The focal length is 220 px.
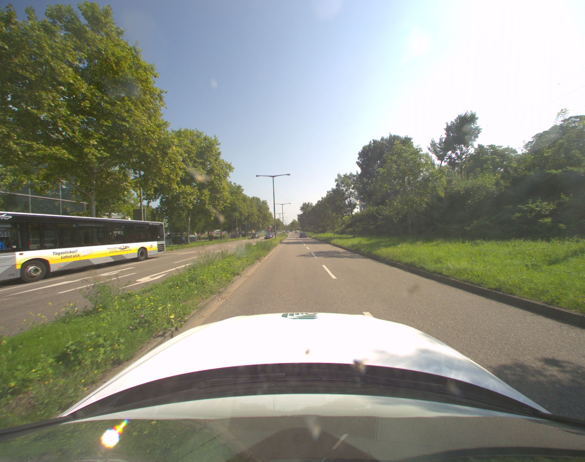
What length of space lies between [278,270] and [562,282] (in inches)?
299

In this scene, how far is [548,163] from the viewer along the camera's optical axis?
12.6m

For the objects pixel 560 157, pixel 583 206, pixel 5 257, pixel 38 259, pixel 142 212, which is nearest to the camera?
pixel 5 257

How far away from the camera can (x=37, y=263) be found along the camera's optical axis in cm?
865

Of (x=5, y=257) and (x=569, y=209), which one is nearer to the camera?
(x=5, y=257)

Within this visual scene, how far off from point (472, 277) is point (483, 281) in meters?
0.29

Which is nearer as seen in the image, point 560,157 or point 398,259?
point 398,259

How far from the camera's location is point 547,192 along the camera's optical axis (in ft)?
39.8

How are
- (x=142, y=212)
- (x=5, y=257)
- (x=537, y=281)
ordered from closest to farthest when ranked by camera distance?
(x=537, y=281) → (x=5, y=257) → (x=142, y=212)

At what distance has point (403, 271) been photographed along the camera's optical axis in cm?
831

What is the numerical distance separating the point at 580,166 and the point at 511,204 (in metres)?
3.32

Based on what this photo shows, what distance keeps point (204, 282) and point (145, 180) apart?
1343 centimetres

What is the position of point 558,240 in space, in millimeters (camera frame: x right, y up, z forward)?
(10823, -456, 9036)

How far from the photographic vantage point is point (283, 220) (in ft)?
223

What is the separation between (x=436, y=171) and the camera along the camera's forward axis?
45.1 ft

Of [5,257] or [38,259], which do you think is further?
[38,259]

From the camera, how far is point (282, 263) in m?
10.6

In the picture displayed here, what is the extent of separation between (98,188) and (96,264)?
731 cm

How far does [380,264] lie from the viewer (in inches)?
396

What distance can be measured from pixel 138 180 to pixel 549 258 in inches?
879

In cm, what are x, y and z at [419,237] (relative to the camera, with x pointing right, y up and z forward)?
(1027, -67, 1836)

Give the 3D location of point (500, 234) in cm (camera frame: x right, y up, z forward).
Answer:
(1104, -23, 1187)

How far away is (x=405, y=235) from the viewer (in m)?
21.3
